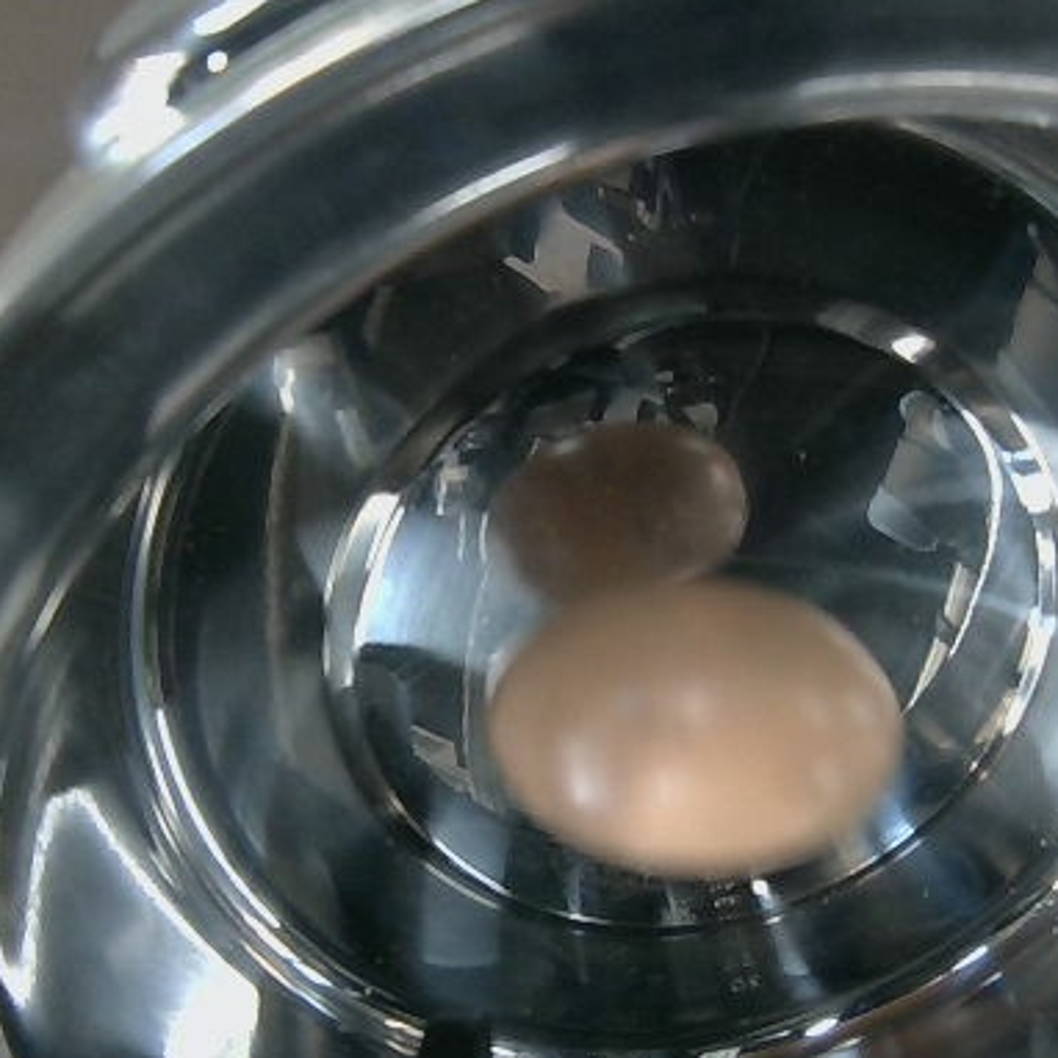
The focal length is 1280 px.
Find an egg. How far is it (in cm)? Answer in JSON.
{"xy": [702, 727], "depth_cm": 21.3}
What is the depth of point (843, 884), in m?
0.26
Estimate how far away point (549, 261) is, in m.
0.20
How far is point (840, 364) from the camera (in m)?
0.22
